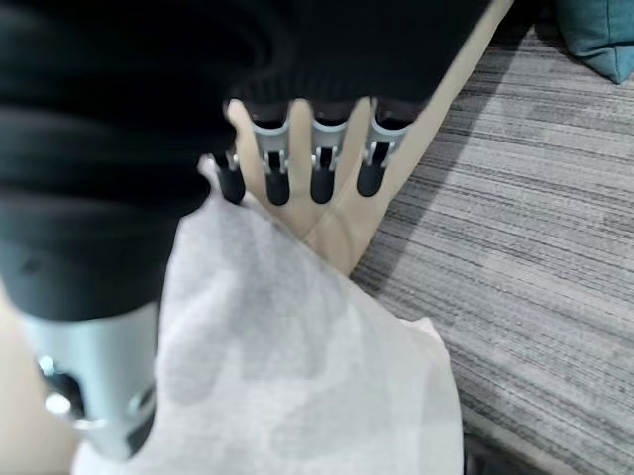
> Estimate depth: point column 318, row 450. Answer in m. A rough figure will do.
0.17
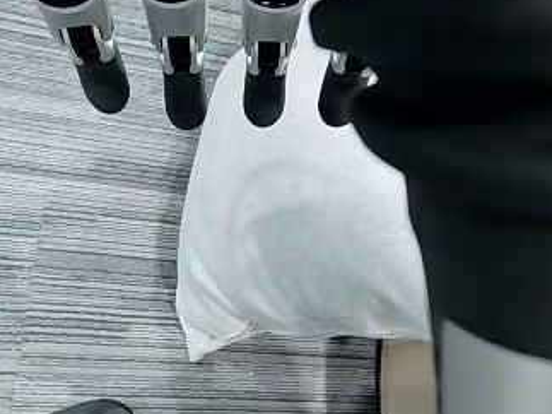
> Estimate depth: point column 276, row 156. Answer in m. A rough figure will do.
0.40
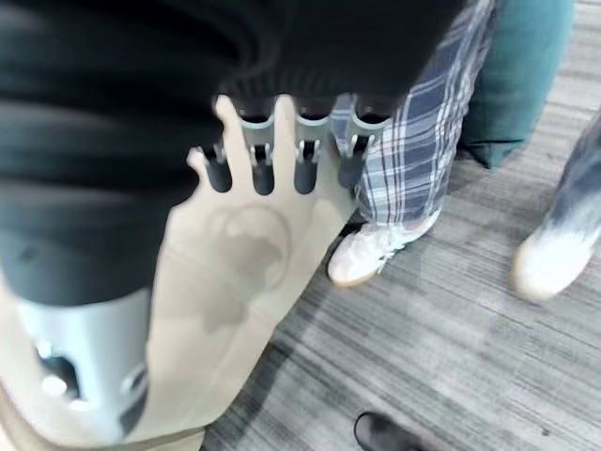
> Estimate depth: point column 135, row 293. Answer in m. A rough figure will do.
0.07
